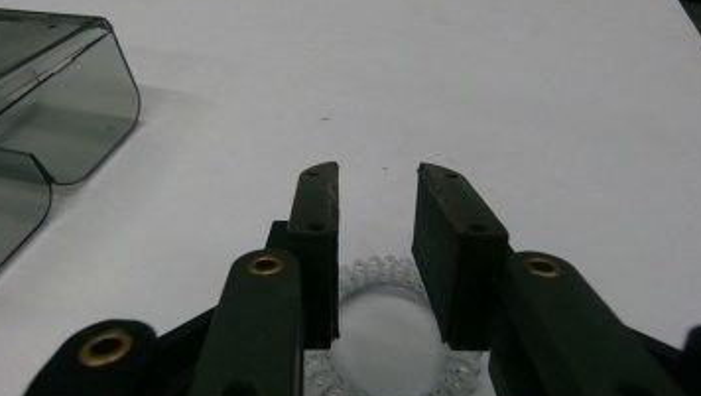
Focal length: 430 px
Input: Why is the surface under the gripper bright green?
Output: It isn't green; it's white.
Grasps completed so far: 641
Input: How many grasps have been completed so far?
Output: So far, 641 grasps have been completed.
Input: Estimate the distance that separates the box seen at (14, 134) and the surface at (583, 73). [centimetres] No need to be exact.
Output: 25 centimeters
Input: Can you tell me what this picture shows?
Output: A dark two-fingered gripper is held over a clear, beaded-looking ring on a white surface, with a see-through plastic container at the left.
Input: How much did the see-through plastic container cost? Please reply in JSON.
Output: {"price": null, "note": "can't tell from the photo"}
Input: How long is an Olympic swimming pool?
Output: An Olympic swimming pool is 50 metres long.
